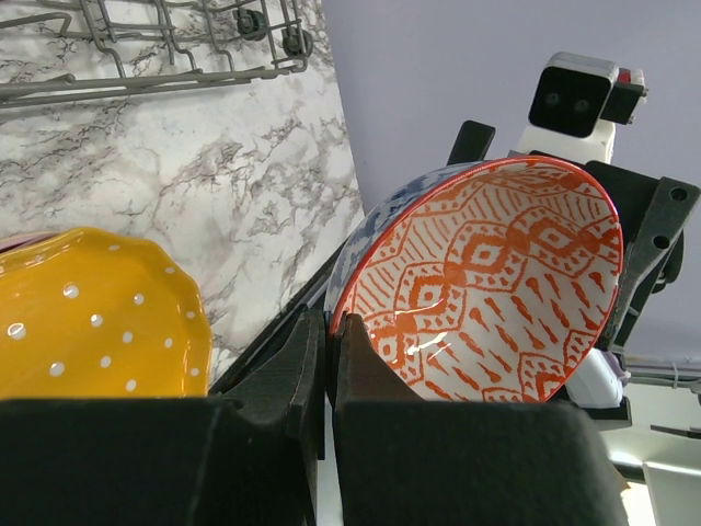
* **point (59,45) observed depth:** 0.303 m
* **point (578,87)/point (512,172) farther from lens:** Point (578,87)
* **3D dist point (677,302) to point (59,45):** 0.877 m
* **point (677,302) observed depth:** 0.706 m
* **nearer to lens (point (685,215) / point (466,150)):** Point (685,215)
